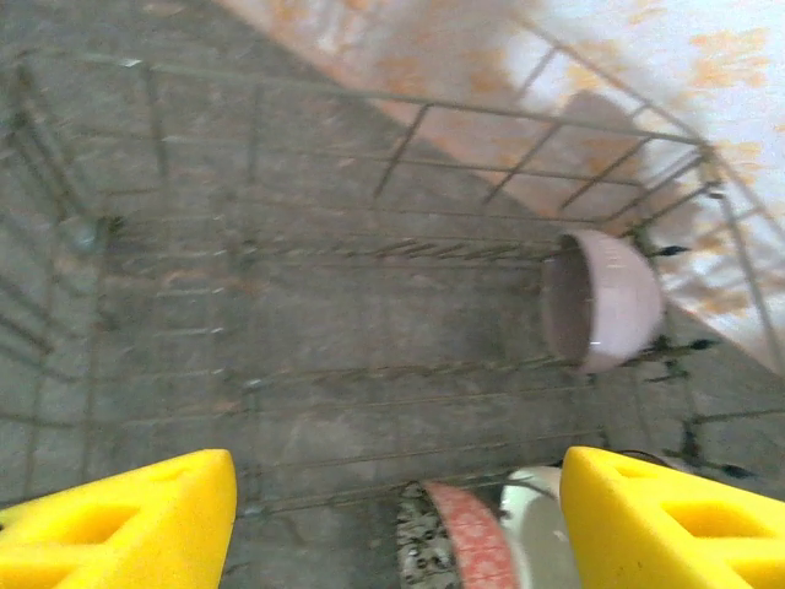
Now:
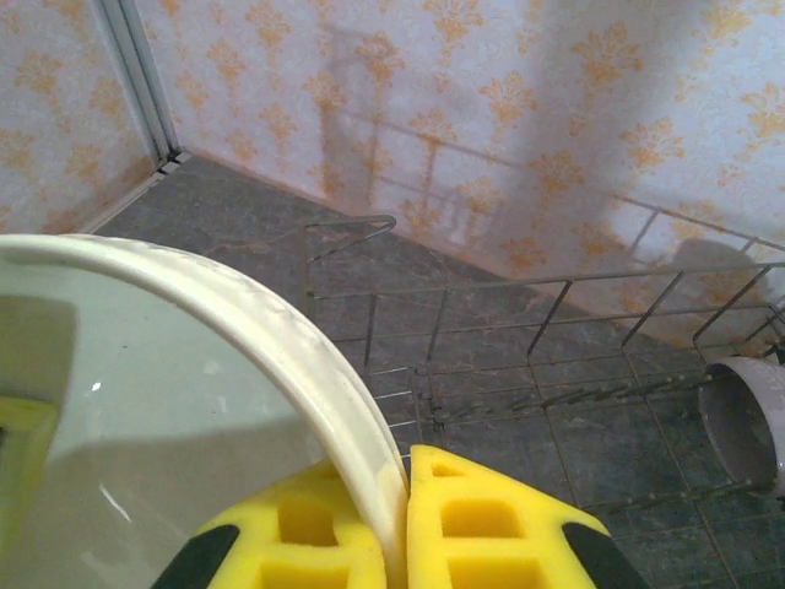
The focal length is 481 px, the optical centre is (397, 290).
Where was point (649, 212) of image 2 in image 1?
[547, 47]
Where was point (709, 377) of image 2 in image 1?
[558, 248]
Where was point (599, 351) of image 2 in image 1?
[461, 208]
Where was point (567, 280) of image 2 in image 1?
[425, 102]
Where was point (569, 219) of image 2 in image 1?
[457, 39]
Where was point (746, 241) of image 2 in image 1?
[639, 104]
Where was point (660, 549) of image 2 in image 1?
[467, 411]
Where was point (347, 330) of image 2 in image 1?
[161, 133]
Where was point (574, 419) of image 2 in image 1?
[415, 276]
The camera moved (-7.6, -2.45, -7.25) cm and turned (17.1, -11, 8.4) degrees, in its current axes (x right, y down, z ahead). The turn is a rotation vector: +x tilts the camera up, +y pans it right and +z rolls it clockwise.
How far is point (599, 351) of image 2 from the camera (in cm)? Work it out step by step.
Match in image 1: (461, 208)
Lens distortion: small
Without the rotation = (461, 208) rotated by (-17.1, 11, -8.4) degrees = (555, 336)
Disparity in x = 555 - 599 = -44 px
Pixels from centre = 555 - 397 = 158 px
Depth = (focal length · move right - pixels from centre · move ahead) / disparity = (481 · (-7.6) - 158 · (-7.25)) / (-44) = (-3655.6 - (-1145.5)) / (-44) = -2510.1 / (-44) = 57.0 cm
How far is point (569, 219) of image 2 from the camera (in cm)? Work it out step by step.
Match in image 1: (457, 39)
Lens distortion: small
Without the rotation = (457, 39) rotated by (-17.1, 11, -8.4) degrees = (518, 184)
Disparity in x = 518 - 569 = -51 px
Pixels from centre = 518 - 397 = 121 px
Depth = (focal length · move right - pixels from centre · move ahead) / disparity = (481 · (-7.6) - 121 · (-7.25)) / (-51) = (-3655.6 - (-877.25)) / (-51) = -2778.35 / (-51) = 54.5 cm
